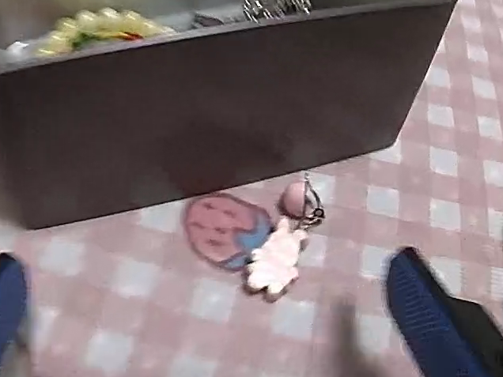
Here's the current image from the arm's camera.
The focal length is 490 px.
### Answer false or true: the pink flower charm at [271, 271] would be the longer one if set beside the empty-looking grey box at [126, 125].
False.

### On a crowded shelf, which would be harder to squeeze into a gap, the empty-looking grey box at [126, 125] or the pink flower charm at [271, 271]?
The empty-looking grey box.

